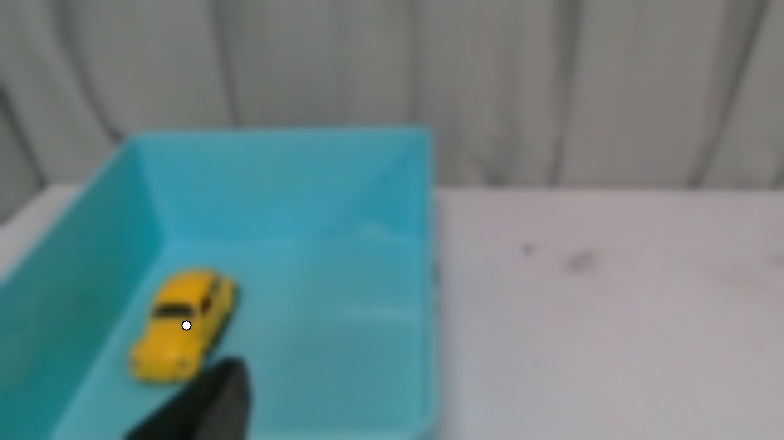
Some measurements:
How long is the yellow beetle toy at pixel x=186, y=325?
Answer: Approximately 84 millimeters.
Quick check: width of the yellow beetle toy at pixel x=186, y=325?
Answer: My estimate is 46 millimeters.
